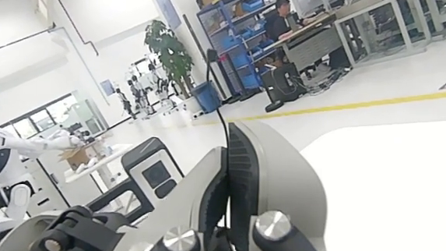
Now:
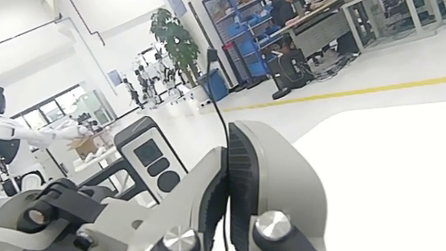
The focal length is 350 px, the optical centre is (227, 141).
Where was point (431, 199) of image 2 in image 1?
[432, 219]
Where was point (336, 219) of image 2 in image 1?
[336, 237]
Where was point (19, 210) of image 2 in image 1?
[33, 238]
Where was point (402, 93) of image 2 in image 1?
[394, 108]
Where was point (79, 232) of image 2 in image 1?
out of view
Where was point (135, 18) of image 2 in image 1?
[129, 29]
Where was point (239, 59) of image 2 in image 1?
[232, 71]
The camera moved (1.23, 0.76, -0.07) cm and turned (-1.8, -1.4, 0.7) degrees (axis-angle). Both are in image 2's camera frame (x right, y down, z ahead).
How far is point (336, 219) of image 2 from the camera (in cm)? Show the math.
In image 1: (336, 237)
Lens distortion: small
With the camera's turn undone = (336, 237) rotated by (1.8, 1.4, -0.7) degrees = (346, 225)
Shift in x = 346 - 336 = 10 px
Pixels from centre = 346 - 227 = 119 px
Depth = (focal length * move right - pixels from centre * move ahead) / shift = (350 * 1.23 - 119 * (-0.07)) / 10 = (430.5 - (-8.33)) / 10 = 438.83 / 10 = 43.9 cm
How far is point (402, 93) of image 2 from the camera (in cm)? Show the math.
In image 1: (394, 108)
Lens distortion: small
With the camera's turn undone = (394, 108) rotated by (1.8, 1.4, -0.7) degrees = (405, 94)
Shift in x = 405 - 402 = 3 px, too small to triangulate
Estimated depth: about 251.4 cm
